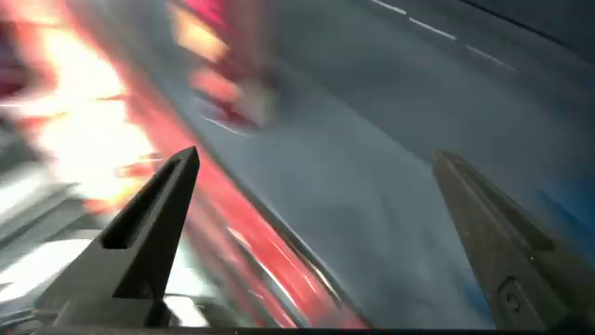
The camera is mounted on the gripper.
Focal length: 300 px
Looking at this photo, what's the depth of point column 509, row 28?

34.5 cm

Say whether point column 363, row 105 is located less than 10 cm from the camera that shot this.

no

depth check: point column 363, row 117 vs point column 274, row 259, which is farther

point column 363, row 117

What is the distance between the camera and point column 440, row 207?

26.0 cm

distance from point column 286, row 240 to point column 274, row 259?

1.8 cm

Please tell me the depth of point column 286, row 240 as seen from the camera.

24.5 cm

